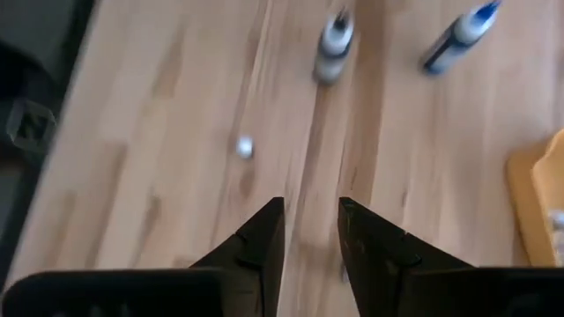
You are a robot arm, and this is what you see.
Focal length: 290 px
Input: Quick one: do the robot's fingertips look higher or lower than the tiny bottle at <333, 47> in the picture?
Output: lower
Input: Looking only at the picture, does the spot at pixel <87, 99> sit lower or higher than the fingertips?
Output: higher
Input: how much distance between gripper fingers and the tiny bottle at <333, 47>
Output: 22.6 cm
